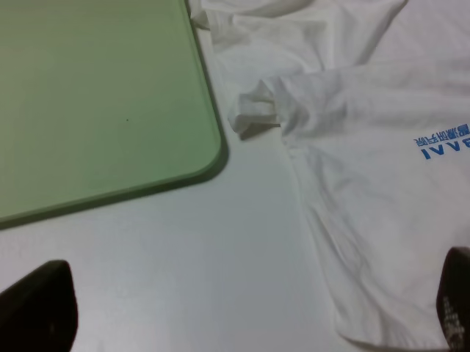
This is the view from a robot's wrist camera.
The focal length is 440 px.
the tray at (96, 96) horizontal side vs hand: left
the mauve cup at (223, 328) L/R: mauve cup not visible
